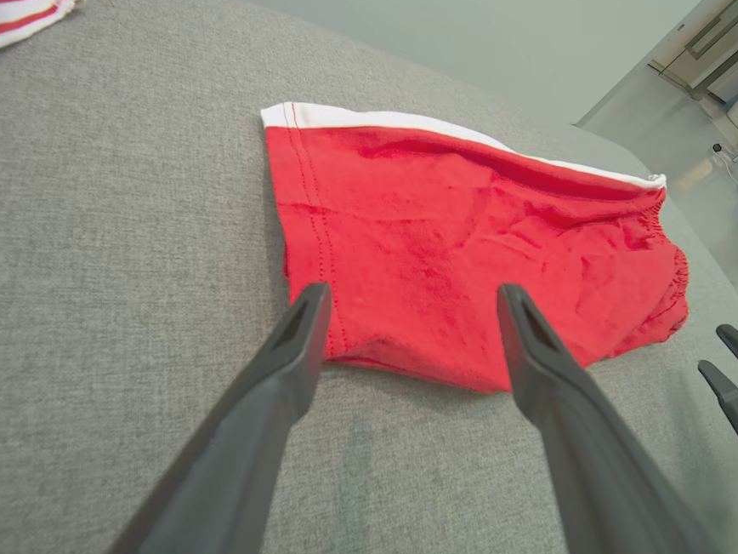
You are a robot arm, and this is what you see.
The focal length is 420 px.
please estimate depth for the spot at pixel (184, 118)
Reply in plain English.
Roughly 19.2 centimeters from the viewpoint.
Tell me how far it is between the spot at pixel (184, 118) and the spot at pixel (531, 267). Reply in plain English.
Estimated: 18.5 centimeters.
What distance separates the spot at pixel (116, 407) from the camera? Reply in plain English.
Its depth is about 12.7 centimeters.
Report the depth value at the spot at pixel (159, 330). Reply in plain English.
The spot at pixel (159, 330) sits about 14.1 centimeters away.
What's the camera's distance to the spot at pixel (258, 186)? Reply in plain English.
19.0 centimeters or so.
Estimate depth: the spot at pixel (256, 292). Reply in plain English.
The depth is 16.3 centimeters.
